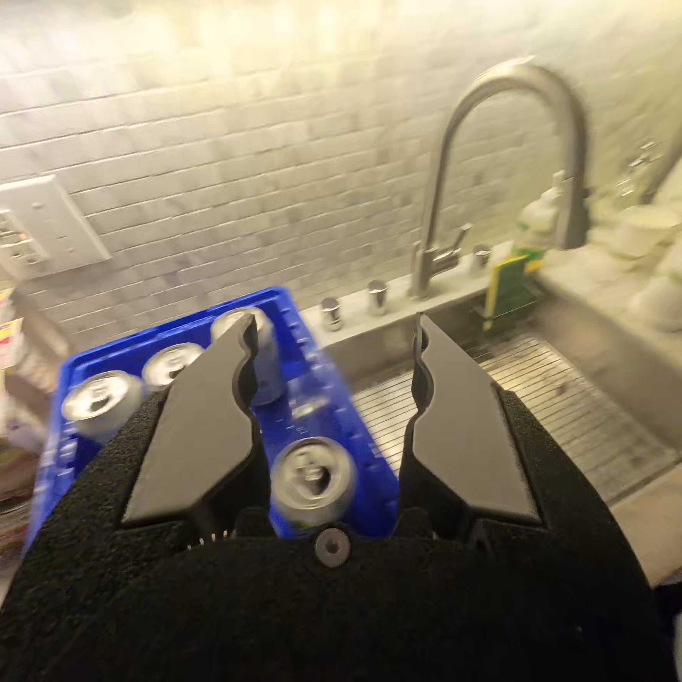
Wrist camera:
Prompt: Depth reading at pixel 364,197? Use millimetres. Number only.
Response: 566

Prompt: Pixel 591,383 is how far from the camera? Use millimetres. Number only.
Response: 691

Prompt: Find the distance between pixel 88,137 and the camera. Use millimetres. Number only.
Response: 373

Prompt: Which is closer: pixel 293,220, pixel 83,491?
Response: pixel 83,491

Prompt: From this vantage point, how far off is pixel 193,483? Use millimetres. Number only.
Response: 65

